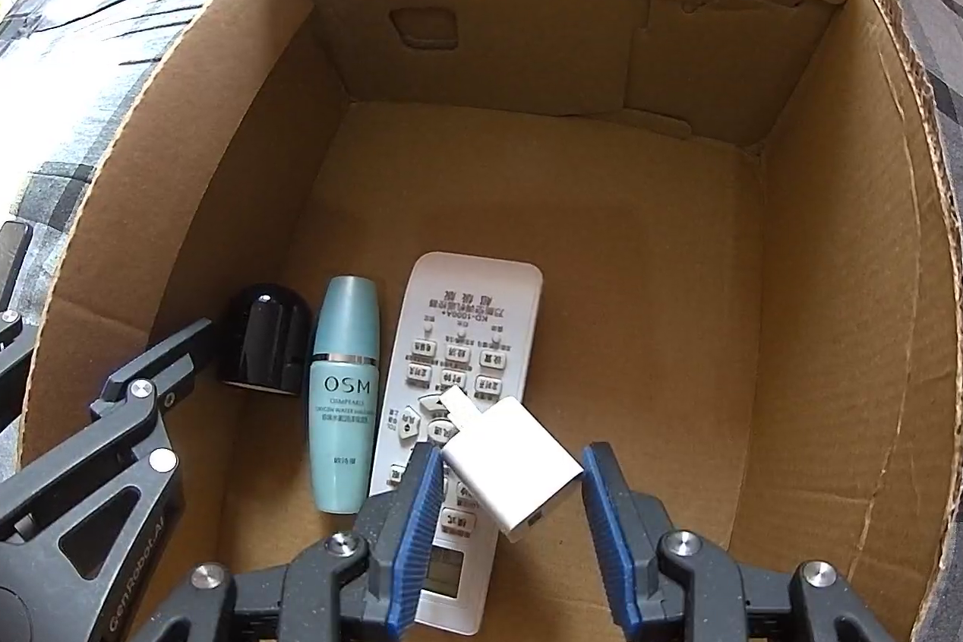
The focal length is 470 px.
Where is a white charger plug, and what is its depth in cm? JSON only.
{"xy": [513, 465], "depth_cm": 11.5}
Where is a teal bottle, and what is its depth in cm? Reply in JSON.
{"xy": [342, 401], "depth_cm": 15.4}
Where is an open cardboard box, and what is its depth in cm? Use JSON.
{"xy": [857, 263], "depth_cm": 10.2}
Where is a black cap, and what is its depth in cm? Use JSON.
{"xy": [266, 343], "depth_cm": 15.8}
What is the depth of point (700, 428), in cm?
16.4
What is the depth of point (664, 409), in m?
0.167
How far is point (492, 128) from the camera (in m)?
0.201
